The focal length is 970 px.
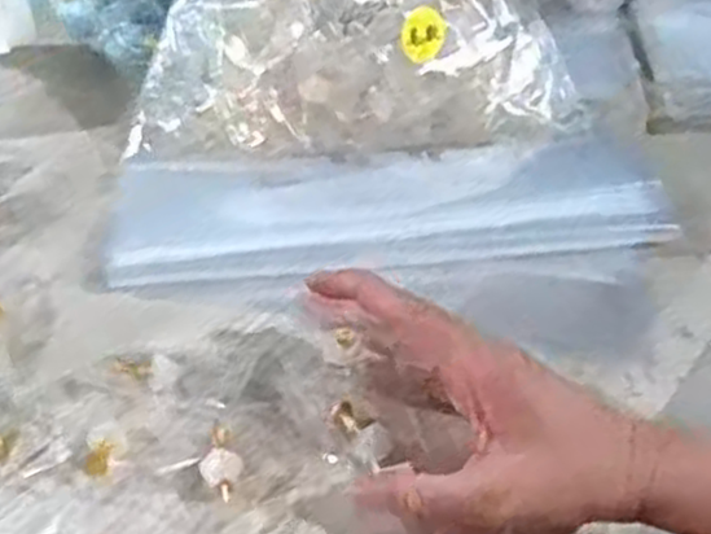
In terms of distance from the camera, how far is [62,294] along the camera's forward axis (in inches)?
19.43

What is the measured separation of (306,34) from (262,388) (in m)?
0.197

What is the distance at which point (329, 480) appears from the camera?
430mm

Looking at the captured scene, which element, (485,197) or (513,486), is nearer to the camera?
(513,486)

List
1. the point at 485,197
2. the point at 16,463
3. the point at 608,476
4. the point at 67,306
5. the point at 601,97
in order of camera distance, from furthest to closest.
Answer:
the point at 601,97
the point at 485,197
the point at 67,306
the point at 16,463
the point at 608,476

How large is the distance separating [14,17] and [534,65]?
338 millimetres

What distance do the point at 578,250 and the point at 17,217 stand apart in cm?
31.1

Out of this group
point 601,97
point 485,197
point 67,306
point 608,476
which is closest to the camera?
point 608,476

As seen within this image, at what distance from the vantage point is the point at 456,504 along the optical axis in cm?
39.0

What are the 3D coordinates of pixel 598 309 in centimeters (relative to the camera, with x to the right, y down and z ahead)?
(12.6, 2.2, 51.1)

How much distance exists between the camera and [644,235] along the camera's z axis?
1.757ft

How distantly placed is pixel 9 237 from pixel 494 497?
0.988 ft

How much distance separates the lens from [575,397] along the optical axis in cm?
40.3

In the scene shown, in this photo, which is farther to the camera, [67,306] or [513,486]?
[67,306]

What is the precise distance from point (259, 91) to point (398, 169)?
0.093 meters

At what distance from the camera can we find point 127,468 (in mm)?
429

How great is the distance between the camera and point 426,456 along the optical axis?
0.464m

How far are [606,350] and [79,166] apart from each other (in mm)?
318

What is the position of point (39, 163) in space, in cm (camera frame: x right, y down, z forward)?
(-18.9, -6.2, 56.9)

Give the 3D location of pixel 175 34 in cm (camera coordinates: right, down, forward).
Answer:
(-10.5, -13.6, 55.7)

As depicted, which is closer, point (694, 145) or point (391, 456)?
point (391, 456)

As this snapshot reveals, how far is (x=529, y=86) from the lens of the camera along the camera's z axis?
58.0 cm

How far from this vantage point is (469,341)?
39.8cm
